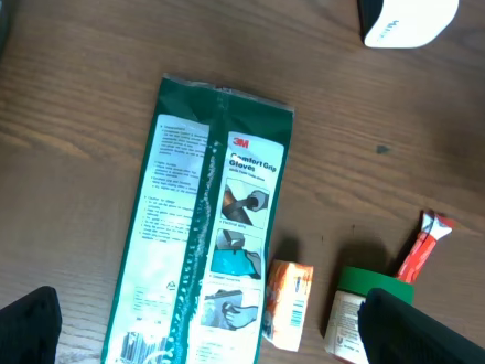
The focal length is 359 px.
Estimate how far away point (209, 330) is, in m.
0.31
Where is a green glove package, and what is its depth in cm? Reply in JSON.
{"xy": [205, 231], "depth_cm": 32.1}
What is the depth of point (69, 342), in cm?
33.7
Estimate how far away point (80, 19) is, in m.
0.39
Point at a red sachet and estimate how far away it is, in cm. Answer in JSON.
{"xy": [425, 248], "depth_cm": 37.9}
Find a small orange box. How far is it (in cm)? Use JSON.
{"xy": [290, 304], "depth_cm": 31.8}
